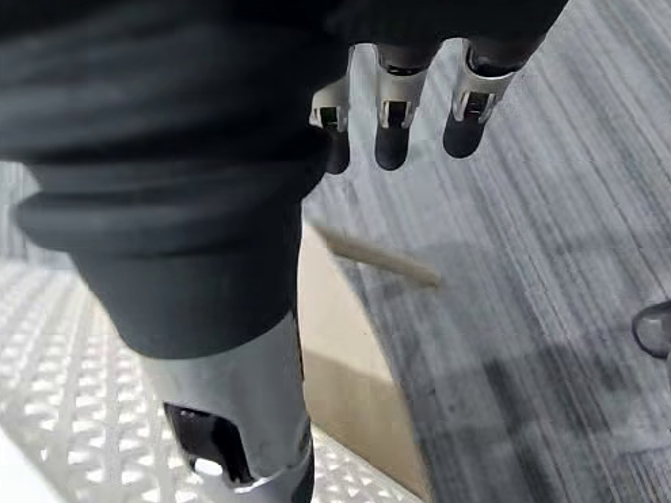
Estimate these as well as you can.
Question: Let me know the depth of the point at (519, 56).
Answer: 11.8 cm

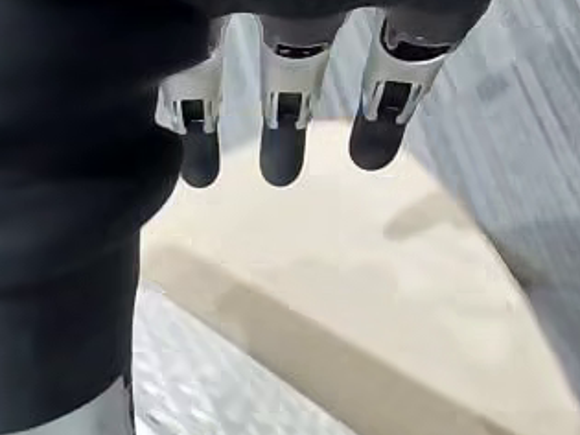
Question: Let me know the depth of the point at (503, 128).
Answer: 67.5 cm

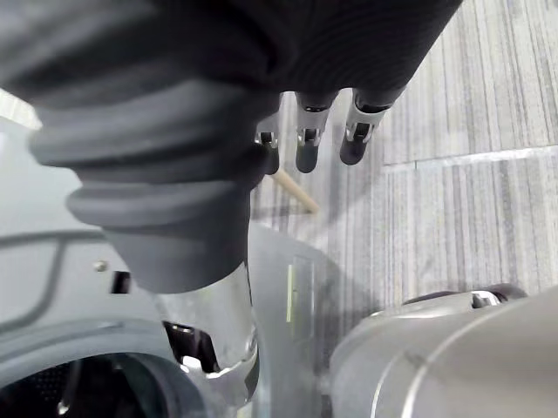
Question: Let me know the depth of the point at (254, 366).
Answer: 7.9 cm

